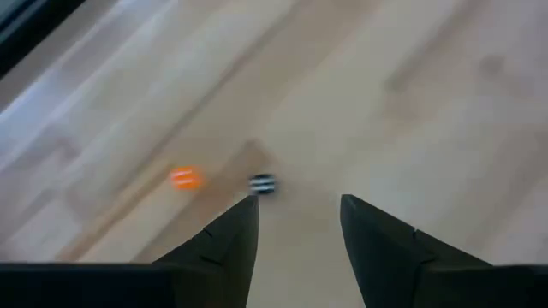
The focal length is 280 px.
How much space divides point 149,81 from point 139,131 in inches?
1.60

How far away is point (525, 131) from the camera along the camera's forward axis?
0.650 feet

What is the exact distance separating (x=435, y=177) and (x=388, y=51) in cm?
10.1

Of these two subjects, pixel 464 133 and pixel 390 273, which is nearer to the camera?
pixel 390 273

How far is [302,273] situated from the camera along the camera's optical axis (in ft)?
0.63

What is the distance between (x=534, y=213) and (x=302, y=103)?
17.8 centimetres

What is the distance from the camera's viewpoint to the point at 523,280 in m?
0.04

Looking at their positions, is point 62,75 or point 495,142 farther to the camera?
point 62,75

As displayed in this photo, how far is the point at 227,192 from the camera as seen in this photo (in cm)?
20.3

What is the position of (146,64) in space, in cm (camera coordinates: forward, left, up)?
(22.2, 10.4, 7.4)

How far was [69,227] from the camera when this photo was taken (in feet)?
0.68

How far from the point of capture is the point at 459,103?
0.669ft

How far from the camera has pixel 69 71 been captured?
0.737 feet

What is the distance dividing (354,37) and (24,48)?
0.882 feet

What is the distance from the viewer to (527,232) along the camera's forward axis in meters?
0.19

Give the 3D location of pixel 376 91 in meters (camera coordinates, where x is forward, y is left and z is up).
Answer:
(0.208, -0.075, 0.049)

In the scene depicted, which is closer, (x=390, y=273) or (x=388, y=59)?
(x=390, y=273)

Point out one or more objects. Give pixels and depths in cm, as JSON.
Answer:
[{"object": "tiny dark die", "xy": [263, 183], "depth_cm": 19.0}, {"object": "tiny orange die", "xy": [183, 178], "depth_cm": 19.6}]
